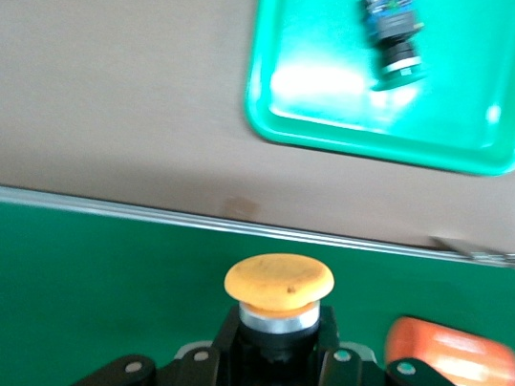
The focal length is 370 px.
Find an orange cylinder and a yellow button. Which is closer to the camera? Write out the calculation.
Orange cylinder: pixel (482, 367), depth ~ 28.7 cm
Yellow button: pixel (277, 283), depth ~ 13.0 cm
Comparison: 13.0 < 28.7
Closer to the camera: yellow button
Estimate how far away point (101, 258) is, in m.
0.25
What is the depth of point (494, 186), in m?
0.36
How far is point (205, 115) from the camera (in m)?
0.31
